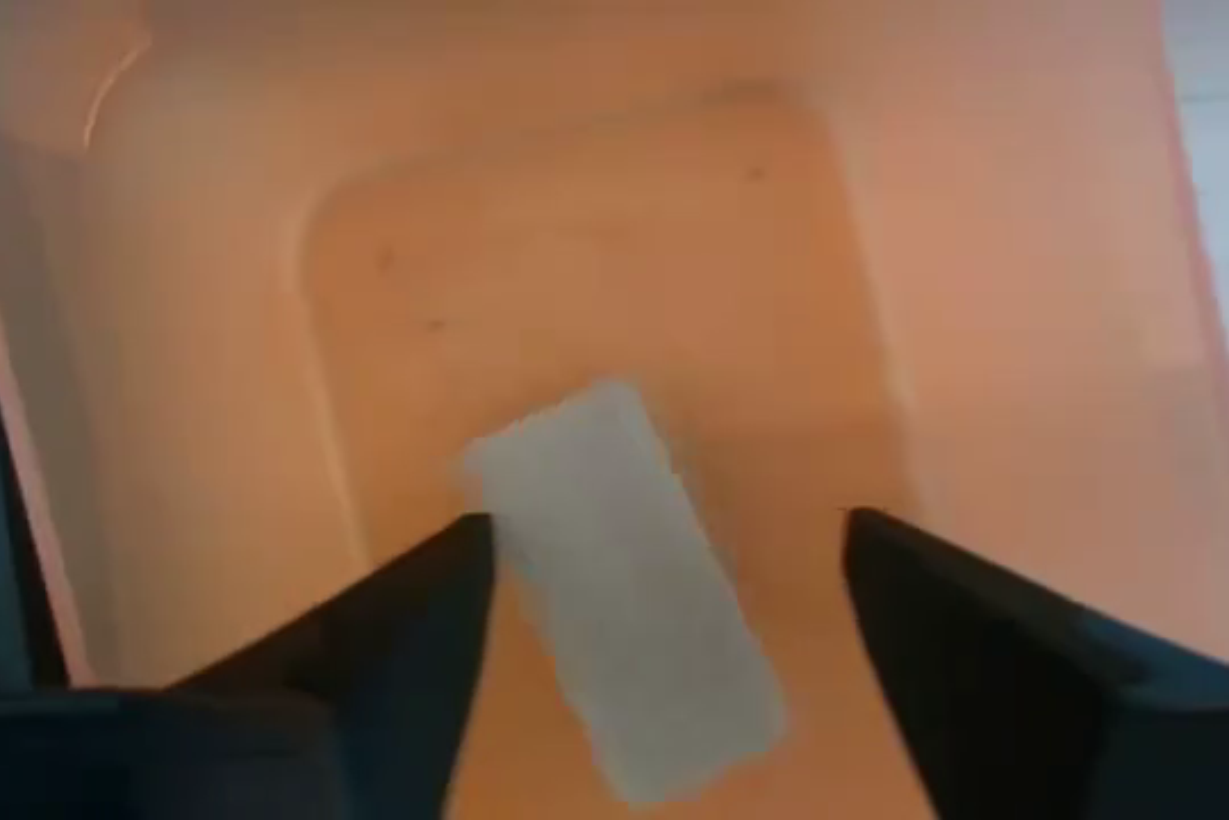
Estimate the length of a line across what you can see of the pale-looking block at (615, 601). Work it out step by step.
True size: about 3.3 cm
Edges: (543, 636), (715, 553)
Apparent size = sqrt((715 - 543)^2 + (636 - 553)^2) = 191 px
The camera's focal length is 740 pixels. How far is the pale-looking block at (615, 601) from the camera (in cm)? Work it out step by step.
Depth = focal length * true size / apparent size = 740 * 3.3 / 191 = 12.8 cm
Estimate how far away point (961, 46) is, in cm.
14.4
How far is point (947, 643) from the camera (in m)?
0.079
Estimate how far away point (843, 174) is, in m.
0.144
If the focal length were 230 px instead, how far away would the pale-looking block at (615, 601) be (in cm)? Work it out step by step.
Depth = focal length * true size / apparent size = 230 * 3.3 / 191 = 4.0 cm
